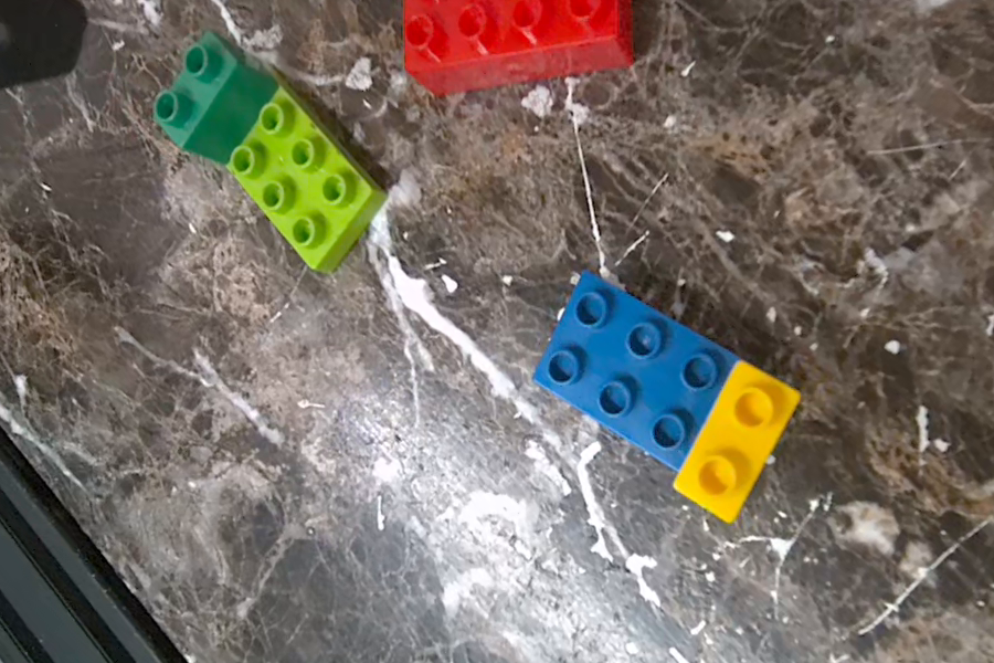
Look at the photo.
How long is the lime-green brick @ (296, 171) please? Roughly is fine. Use a full sentence.
Answer:
A ruler laid along the lime-green brick @ (296, 171) would read about 5 cm.
Estimate the distance from the camera to the yellow brick @ (752, 407). Roughly is fine. Use a full sentence.
Answer:
Measured from the camera, the yellow brick @ (752, 407) is 17 cm away.
is the lime-green brick @ (296, 171) thinner than 7 cm across
Answer:
yes
Estimate the distance from the camera to the blue brick @ (635, 370). Roughly is fine. Use a full sentence.
Answer:
The distance between the lens and the blue brick @ (635, 370) is 19 cm.
